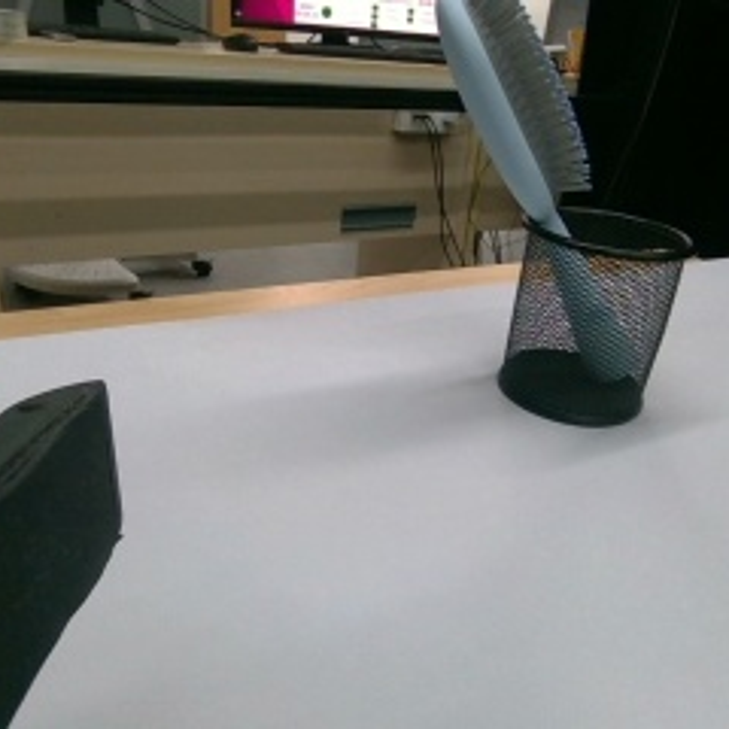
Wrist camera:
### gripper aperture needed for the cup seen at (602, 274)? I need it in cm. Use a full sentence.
The cup seen at (602, 274) is roughly 7.8 cm across.

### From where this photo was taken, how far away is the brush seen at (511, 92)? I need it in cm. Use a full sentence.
The brush seen at (511, 92) is at a depth of 29.8 cm.

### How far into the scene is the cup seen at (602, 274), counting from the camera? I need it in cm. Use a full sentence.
The cup seen at (602, 274) sits 31.9 cm from the camera.

